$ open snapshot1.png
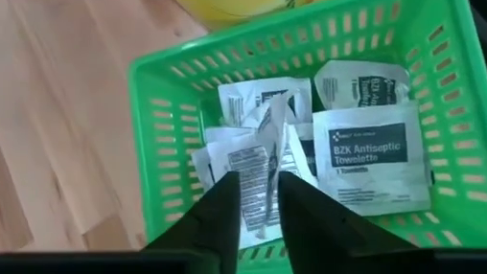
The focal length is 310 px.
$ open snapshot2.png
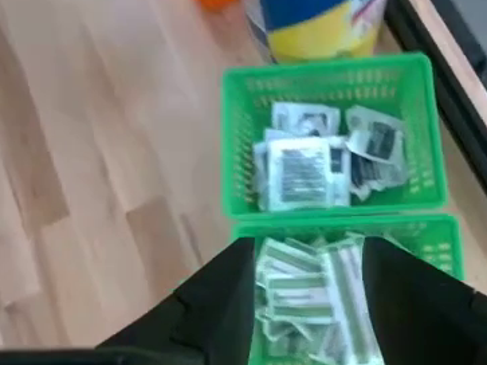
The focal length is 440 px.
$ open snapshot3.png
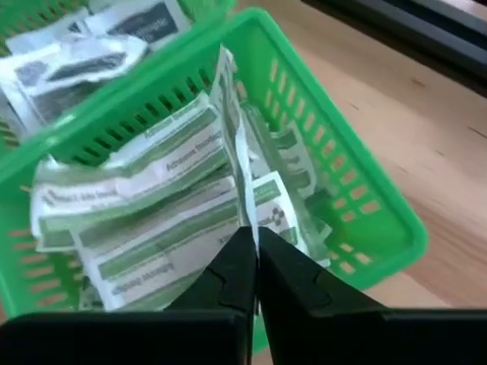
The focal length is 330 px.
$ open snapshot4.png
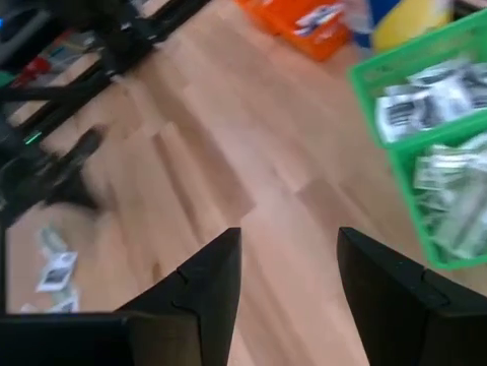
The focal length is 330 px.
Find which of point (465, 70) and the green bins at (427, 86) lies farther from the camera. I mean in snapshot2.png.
Point (465, 70)
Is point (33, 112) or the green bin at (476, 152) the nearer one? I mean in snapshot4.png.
The green bin at (476, 152)
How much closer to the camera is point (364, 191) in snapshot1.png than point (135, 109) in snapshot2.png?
23.5 cm
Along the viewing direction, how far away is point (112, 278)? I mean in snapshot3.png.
13.3 cm
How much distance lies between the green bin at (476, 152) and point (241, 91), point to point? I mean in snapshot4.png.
32.7 cm
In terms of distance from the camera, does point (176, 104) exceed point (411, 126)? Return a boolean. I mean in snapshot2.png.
True
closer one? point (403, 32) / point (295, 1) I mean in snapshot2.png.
Point (295, 1)
